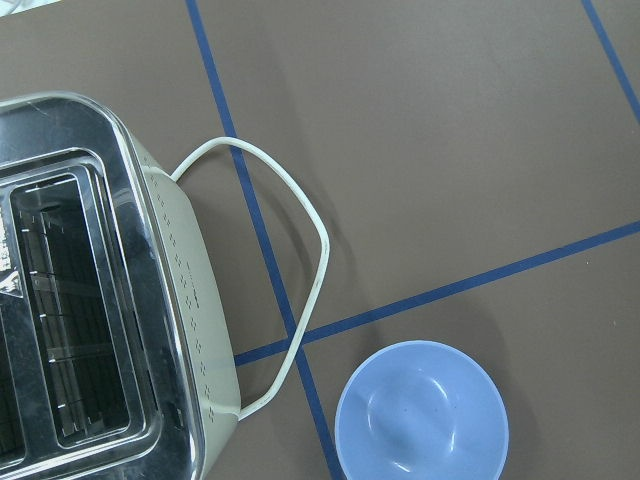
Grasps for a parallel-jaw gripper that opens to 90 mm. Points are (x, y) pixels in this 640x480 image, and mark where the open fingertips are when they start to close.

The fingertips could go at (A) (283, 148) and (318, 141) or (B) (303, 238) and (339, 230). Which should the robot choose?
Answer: B

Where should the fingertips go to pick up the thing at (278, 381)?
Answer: [[304, 262], [341, 257]]

